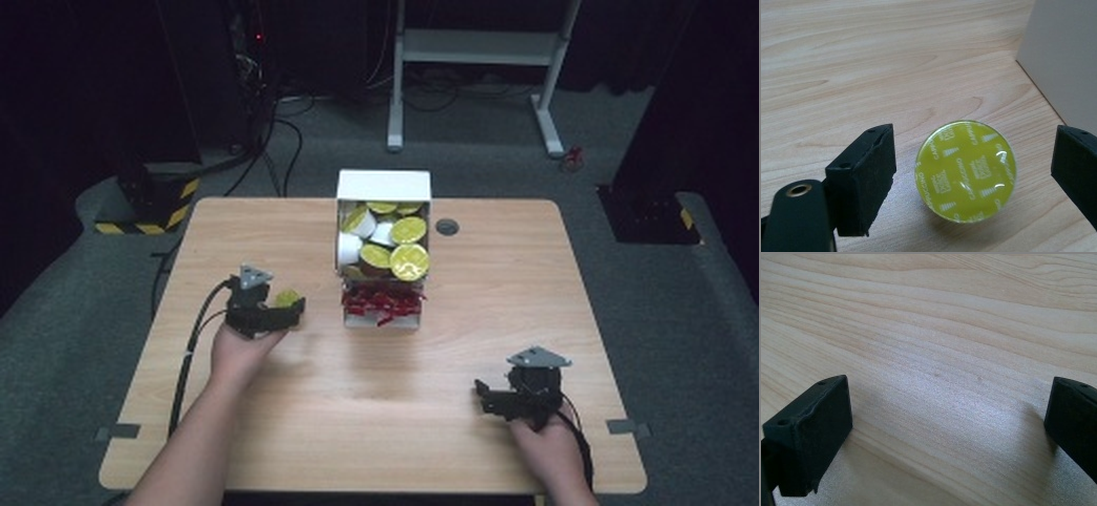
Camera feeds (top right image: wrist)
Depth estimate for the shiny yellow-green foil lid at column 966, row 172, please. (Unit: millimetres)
About 115mm.
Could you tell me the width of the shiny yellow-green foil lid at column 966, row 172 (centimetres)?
About 5cm.
